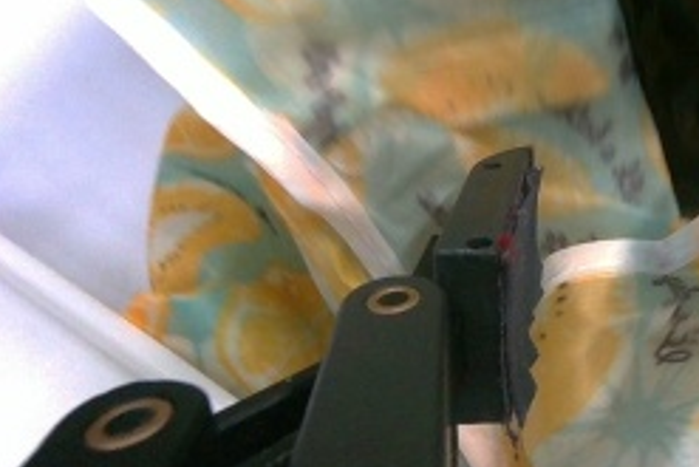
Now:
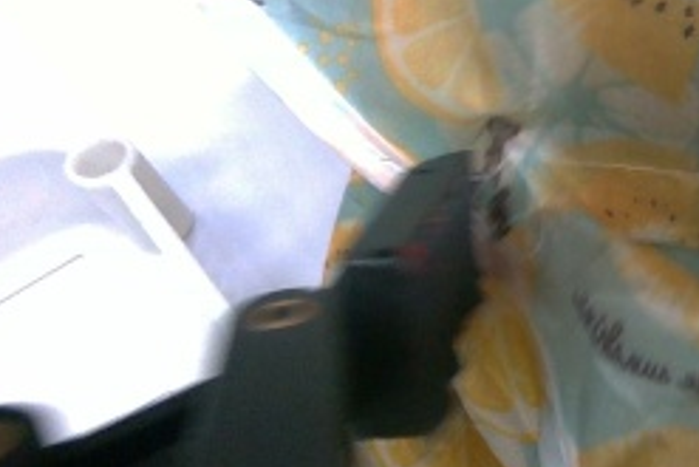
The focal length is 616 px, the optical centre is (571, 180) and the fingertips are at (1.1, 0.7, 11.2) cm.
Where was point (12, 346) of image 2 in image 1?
out of view
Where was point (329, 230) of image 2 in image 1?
[148, 202]
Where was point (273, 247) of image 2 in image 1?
[87, 232]
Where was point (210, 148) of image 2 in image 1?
out of view
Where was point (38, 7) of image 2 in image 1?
out of view
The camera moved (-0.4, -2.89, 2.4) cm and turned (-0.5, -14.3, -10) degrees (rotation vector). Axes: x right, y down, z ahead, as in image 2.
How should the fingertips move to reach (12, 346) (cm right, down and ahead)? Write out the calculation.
Same point in image 1: out of view, so can't triangulate
Depth: about 16.6 cm
Right of the camera = (x - centre x) * depth / focal length = (12 - 571) * 16.6 / 616 = -15.1 cm
Down from the camera = (y - centre y) * depth / focal length = (346 - 180) * 16.6 / 616 = 4.5 cm
Offset = (right, down, depth) - fingertips = (-15.1, 4.5, 16.6) - (1.1, 0.7, 11.2) = (-16.2, 3.8, 5.4) cm
Would the fingertips close on that exact spot? no
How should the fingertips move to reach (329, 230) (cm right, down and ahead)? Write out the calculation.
Same point in image 1: (148, 202)
Lens distortion: small
With the camera's turn undone = (148, 202) rotated by (0.5, 14.3, 10) degrees = (347, 142)
Parallax in y = 142 - 230 = -88 px
Pixels from centre = 142 - 180 = -38 px
Depth = (focal length * move down - pixels from centre * move ahead) / parallax = (616 * (-2.89) - (-38) * 2.4) / (-88) = (-1780.24 - (-91.2)) / (-88) = -1689.04 / (-88) = 19.2 cm
Right of the camera = (x - centre x) * depth / focal length = (329 - 571) * 19.2 / 616 = -7.5 cm
Down from the camera = (y - centre y) * depth / focal length = (230 - 180) * 19.2 / 616 = 1.6 cm
Offset = (right, down, depth) - fingertips = (-7.5, 1.6, 19.2) - (1.1, 0.7, 11.2) = (-8.6, 0.9, 8.0) cm
Would the fingertips close on that exact spot? no
